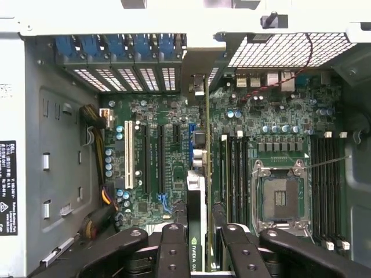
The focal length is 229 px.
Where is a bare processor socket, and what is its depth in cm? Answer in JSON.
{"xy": [280, 197], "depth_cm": 30.0}
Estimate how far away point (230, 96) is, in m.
0.296
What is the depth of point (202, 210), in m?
0.132
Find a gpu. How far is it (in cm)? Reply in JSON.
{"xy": [197, 191], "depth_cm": 13.3}
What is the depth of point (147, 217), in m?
0.296
